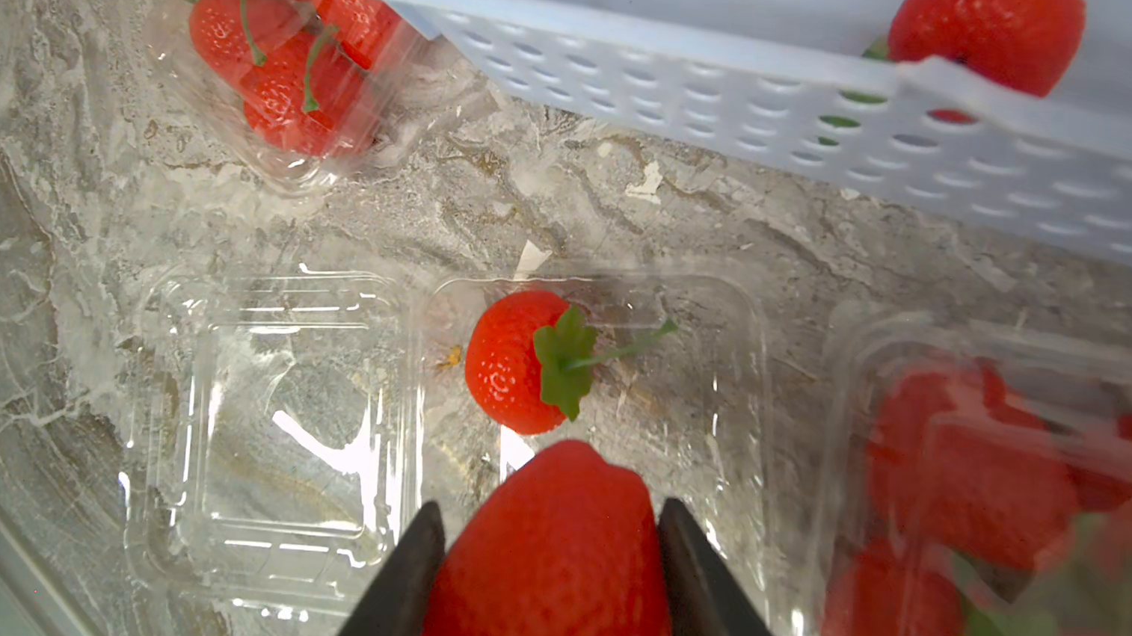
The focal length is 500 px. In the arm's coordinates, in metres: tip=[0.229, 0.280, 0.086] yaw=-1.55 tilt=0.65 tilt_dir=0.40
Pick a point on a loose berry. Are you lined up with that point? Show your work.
Loose berry: at (526, 360)
Going straight down, the gripper lands at: (559, 531)
Gap right in the picture ≈ -0.022 m
Gap up in the picture ≈ 0.026 m
Picture right, in the arm's axes = (cos(yaw), sin(yaw)) = (cos(-1.55), sin(-1.55)) = (0.021, -1.000)
Picture up, in the arm's axes = (-sin(yaw), cos(yaw)) = (1.000, 0.021)
Move = gap right × picture right + gap up × picture up = -0.022 × (0.021, -1.000) + 0.026 × (1.000, 0.021) = (0.026, 0.023) m
New position = tip + move = (0.229, 0.280) + (0.026, 0.023) = (0.255, 0.303) m
Distance to move = √(0.026² + 0.023²) = 0.035 m
Lined up (within 0.02 m)? 0.035 ≥ 0.02, so no
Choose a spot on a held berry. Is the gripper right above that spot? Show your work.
Held berry: at (549, 569)
Going straight down, the gripper lands at: (559, 531)
Gap right in the picture ≈ 0.004 m
Gap up in the picture ≈ 0.003 m
Picture right, in the arm's axes = (cos(yaw), sin(yaw)) = (cos(-1.55), sin(-1.55)) = (0.021, -1.000)
Picture up, in the arm's axes = (-sin(yaw), cos(yaw)) = (1.000, 0.021)
Move = gap right × picture right + gap up × picture up = 0.004 × (0.021, -1.000) + 0.003 × (1.000, 0.021) = (0.003, -0.004) m
New position = tip + move = (0.229, 0.280) + (0.003, -0.004) = (0.232, 0.276) m
Distance to move = √(0.003² + (-0.004)²) = 0.005 m
Lined up (within 0.02 m)? 0.005 < 0.02, so yes
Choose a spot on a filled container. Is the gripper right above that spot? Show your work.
Filled container: at (294, 35)
Going straight down, the gripper lands at: (559, 531)
Gap right in the picture ≈ -0.106 m
Gap up in the picture ≈ 0.127 m
Picture right, in the arm's axes = (cos(yaw), sin(yaw)) = (cos(-1.55), sin(-1.55)) = (0.021, -1.000)
Picture up, in the arm's axes = (-sin(yaw), cos(yaw)) = (1.000, 0.021)
Move = gap right × picture right + gap up × picture up = -0.106 × (0.021, -1.000) + 0.127 × (1.000, 0.021) = (0.125, 0.109) m
New position = tip + move = (0.229, 0.280) + (0.125, 0.109) = (0.354, 0.389) m
Distance to move = √(0.125² + 0.109²) = 0.166 m
Lined up (within 0.02 m)? 0.166 ≥ 0.02, so no
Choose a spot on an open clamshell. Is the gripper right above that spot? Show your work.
Open clamshell: at (265, 439)
Going straight down, the gripper lands at: (559, 531)
Gap right in the picture ≈ -0.145 m
Gap up in the picture ≈ -0.009 m, ignoring height (the point only appears above the landing spot because of the viewpoint)
Picture right, in the arm's axes = (cos(yaw), sin(yaw)) = (cos(-1.55), sin(-1.55)) = (0.021, -1.000)
Picture up, in the arm's axes = (-sin(yaw), cos(yaw)) = (1.000, 0.021)
Move = gap right × picture right + gap up × picture up = -0.145 × (0.021, -1.000) + (-0.009) × (1.000, 0.021) = (-0.012, 0.145) m
New position = tip + move = (0.229, 0.280) + (-0.012, 0.145) = (0.217, 0.425) m
Distance to move = √((-0.012)² + 0.145²) = 0.145 m
Lined up (within 0.02 m)? 0.145 ≥ 0.02, so no
